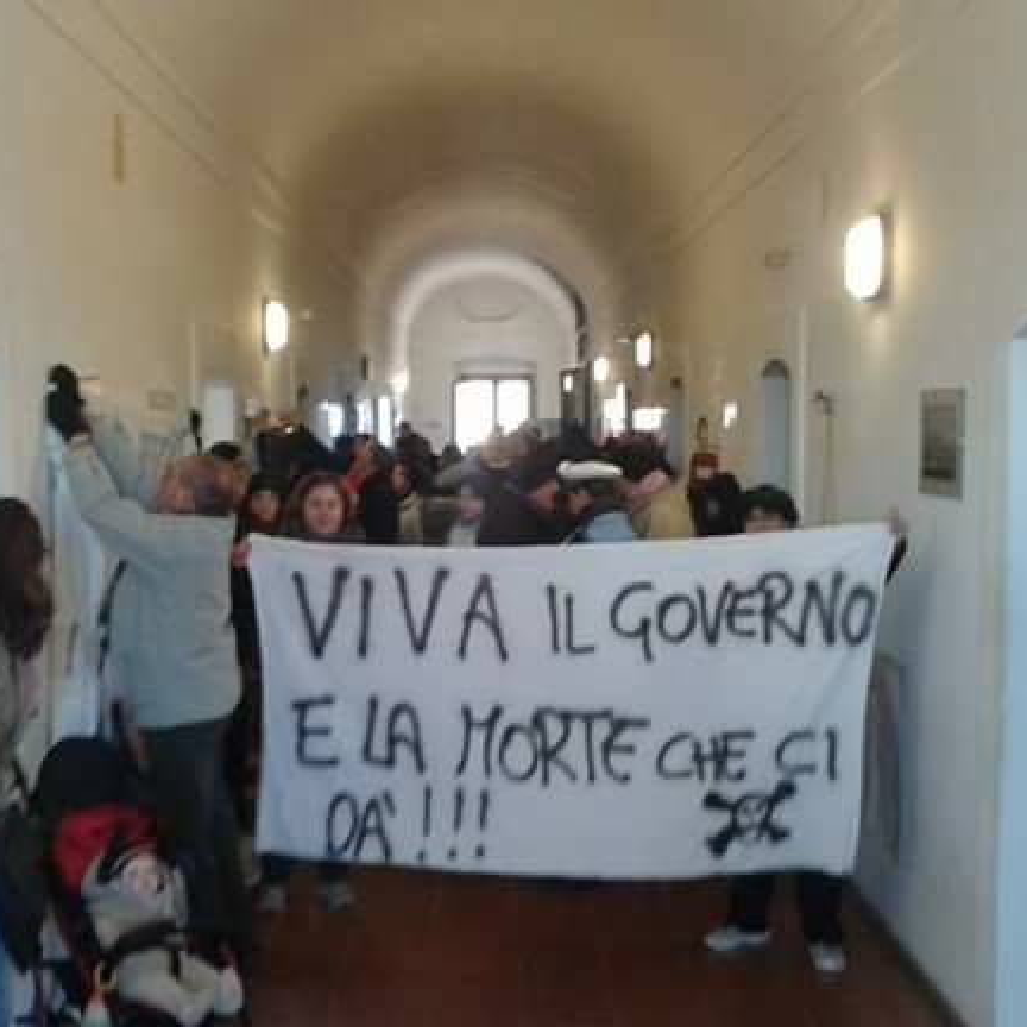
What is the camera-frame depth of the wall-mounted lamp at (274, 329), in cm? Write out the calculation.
Edges: (274, 299), (277, 352)
True size across the view ≈ 32.7 cm
Size in the image = √((277 − 274)² + (352 − 299)²) = 53 px
Focal length ≈ 1430 px
Distance from the camera = focal length × true size ÷ size in the image = 1430 × 32.7 ÷ 53 = 882.3 cm
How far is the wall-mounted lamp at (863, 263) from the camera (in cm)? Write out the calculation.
Edges: (865, 215), (865, 302)
True size across the view ≈ 32.1 cm
Size in the image = 302 − 215 = 87 px
Distance from the camera = focal length × true size ÷ size in the image = 1430 × 32.1 ÷ 87 = 527.6 cm
